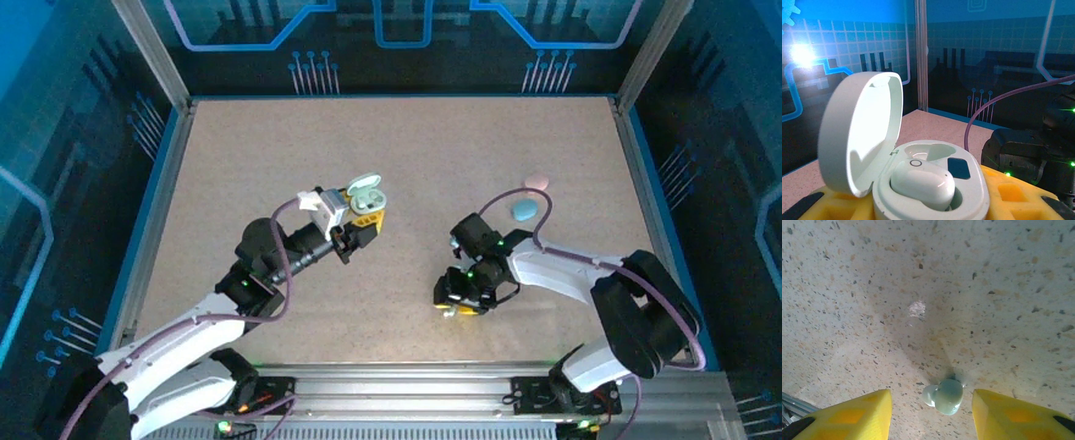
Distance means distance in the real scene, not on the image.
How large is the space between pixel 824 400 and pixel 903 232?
20.8 centimetres

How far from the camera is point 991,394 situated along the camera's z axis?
0.08 metres

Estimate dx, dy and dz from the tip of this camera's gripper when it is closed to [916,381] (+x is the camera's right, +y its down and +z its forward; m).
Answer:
(-0.009, -0.003, 0.020)

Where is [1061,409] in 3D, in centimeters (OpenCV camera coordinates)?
(5.9, 3.5, 7.9)

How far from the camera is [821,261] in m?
0.09

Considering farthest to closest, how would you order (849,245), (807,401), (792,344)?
(807,401) > (792,344) > (849,245)

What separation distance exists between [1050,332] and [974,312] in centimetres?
2.8

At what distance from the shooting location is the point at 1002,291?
6.4cm

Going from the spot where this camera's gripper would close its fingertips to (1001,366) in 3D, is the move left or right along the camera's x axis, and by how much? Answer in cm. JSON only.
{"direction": "right", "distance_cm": 3.1}

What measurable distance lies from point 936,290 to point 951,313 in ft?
0.04

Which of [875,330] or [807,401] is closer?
[875,330]

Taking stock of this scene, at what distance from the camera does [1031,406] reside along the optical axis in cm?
6.9

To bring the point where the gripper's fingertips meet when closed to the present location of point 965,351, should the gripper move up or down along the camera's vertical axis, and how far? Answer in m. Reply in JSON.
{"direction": "up", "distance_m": 0.025}

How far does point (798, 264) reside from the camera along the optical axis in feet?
0.34

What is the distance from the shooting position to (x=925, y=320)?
85mm

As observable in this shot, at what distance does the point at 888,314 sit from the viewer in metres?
0.09

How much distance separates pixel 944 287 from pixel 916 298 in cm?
1.5

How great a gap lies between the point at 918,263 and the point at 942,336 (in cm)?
3.4

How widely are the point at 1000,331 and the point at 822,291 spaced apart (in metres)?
0.10

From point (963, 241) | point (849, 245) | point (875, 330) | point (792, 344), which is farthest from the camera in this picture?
point (792, 344)

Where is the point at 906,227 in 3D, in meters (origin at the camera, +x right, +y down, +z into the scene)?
(-0.008, -0.039, 0.067)

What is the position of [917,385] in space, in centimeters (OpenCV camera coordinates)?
(-0.8, 3.4, 11.5)

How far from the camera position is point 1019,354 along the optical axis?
7.4 centimetres

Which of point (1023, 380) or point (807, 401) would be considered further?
point (807, 401)

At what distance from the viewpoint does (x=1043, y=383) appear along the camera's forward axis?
7.6 cm

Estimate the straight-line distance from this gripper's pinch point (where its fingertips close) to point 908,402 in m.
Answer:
0.04

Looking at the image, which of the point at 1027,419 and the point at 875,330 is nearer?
the point at 1027,419
